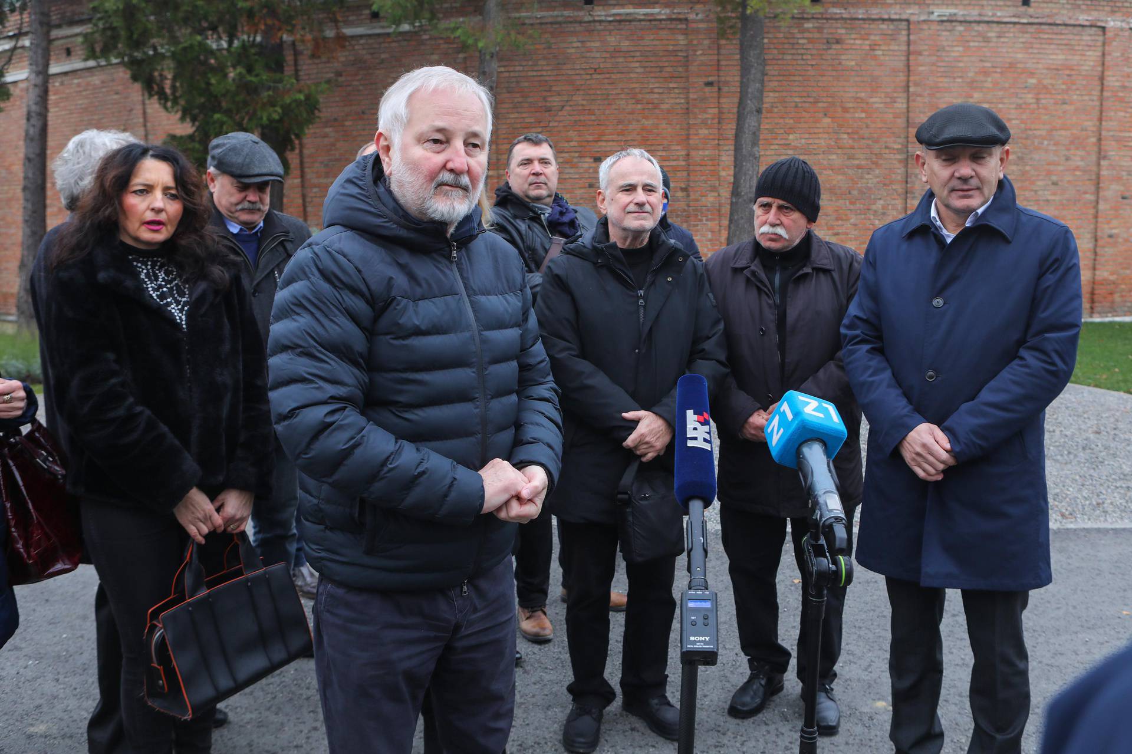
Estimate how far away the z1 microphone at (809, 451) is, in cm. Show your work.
Edge pixels: (827, 400), (829, 554)
True span parallel to the image plane ≈ 37.2 cm
Span in the image = √((829 − 827)² + (554 − 400)²) = 154 px
Focal length ≈ 890 px
Distance = focal length × true span / span in the image = 890 × 37.2 / 154 = 215.0 cm
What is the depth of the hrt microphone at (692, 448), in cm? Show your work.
Edge pixels: (695, 373), (695, 498)
True span parallel to the image plane ≈ 32.4 cm
Span in the image = 498 − 373 = 125 px
Distance = focal length × true span / span in the image = 890 × 32.4 / 125 = 230.7 cm
